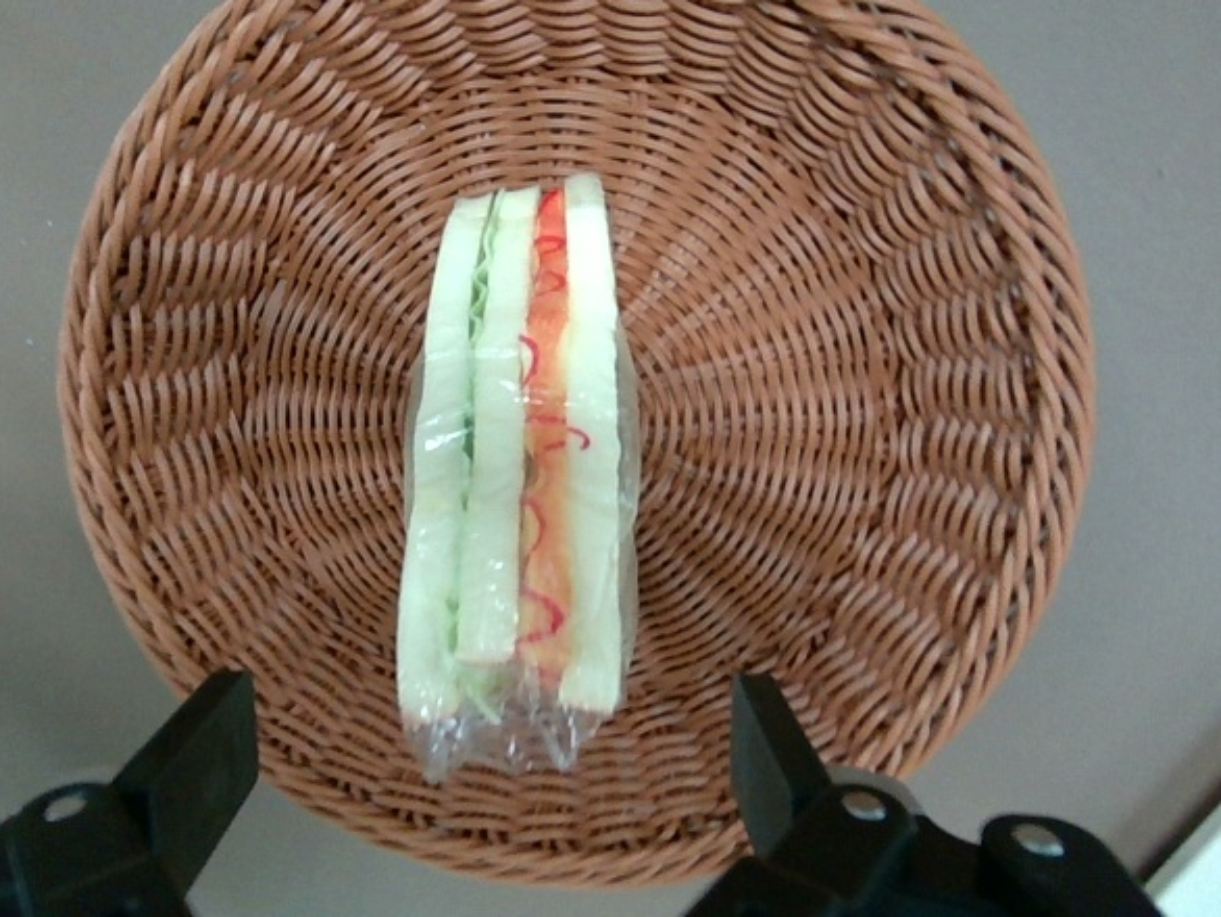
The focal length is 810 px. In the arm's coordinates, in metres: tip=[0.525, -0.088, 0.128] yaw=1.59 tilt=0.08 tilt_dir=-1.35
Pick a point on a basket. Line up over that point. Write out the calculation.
Basket: at (867, 399)
Spot straight below the gripper: (501, 680)
Offset right in the image ≈ 0.103 m
Offset up in the image ≈ 0.042 m
Image right, in the arm's axes = (cos(yaw), sin(yaw)) = (cos(1.59), sin(1.59)) = (-0.019, 1.000)
Image up, in the arm's axes = (-sin(yaw), cos(yaw)) = (-1.000, -0.019)
Move = offset right × image right + offset up × image up = 0.103 × (-0.019, 1.000) + 0.042 × (-1.000, -0.019) = (-0.044, 0.102) m
Target = tip + move = (0.525, -0.088) + (-0.044, 0.102) = (0.481, 0.014) m
Length of the move = √((-0.044)² + 0.102²) = 0.111 m
Lined up to begin with (within 0.02 m)? 0.111 ≥ 0.02, so no
